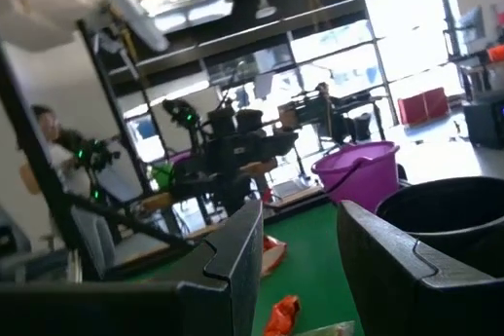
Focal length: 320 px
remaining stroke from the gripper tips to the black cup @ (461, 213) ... 9.5 in
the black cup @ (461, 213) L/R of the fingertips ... right
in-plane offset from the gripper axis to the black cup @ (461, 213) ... right by 8.3 in; down by 5.3 in
